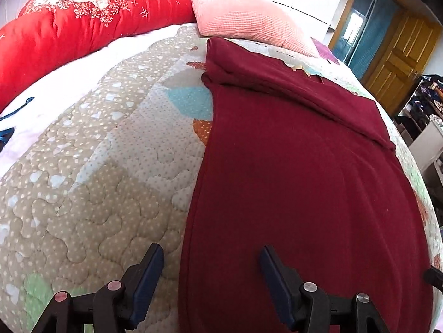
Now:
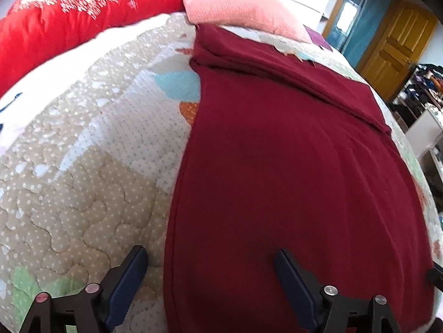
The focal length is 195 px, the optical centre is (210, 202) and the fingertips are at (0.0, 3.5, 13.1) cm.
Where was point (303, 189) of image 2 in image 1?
[307, 207]
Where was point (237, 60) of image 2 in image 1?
[248, 78]
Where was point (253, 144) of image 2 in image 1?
[262, 164]
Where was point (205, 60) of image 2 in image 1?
[217, 77]
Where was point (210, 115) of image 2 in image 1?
[223, 134]
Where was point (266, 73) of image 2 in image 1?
[275, 92]
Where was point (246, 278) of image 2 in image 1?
[254, 292]
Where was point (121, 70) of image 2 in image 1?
[135, 83]
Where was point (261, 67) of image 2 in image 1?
[271, 86]
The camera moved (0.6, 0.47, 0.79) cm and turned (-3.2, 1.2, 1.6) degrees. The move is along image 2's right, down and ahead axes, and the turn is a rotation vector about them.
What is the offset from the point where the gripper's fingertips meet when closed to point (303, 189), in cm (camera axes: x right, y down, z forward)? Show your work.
Same point in image 1: (307, 207)
Lens distortion: too large to triangulate
Depth by eye ≈ 13.6 cm
Right of the camera ≈ 7.0 cm
Down from the camera ≈ -1.0 cm
From the fingertips = (right, down, depth) - fingertips = (7.0, -1.0, 13.6) - (0.0, 3.5, 13.1) = (7.0, -4.5, 0.5) cm
Would the fingertips close on that exact spot? no
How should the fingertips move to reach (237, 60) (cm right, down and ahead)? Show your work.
Same point in image 1: (248, 78)
Lens distortion: too large to triangulate
Depth by eye ≈ 19.4 cm
Right of the camera ≈ 3.3 cm
Down from the camera ≈ -17.7 cm
From the fingertips = (right, down, depth) - fingertips = (3.3, -17.7, 19.4) - (0.0, 3.5, 13.1) = (3.3, -21.2, 6.3) cm
Would the fingertips close on that exact spot? no
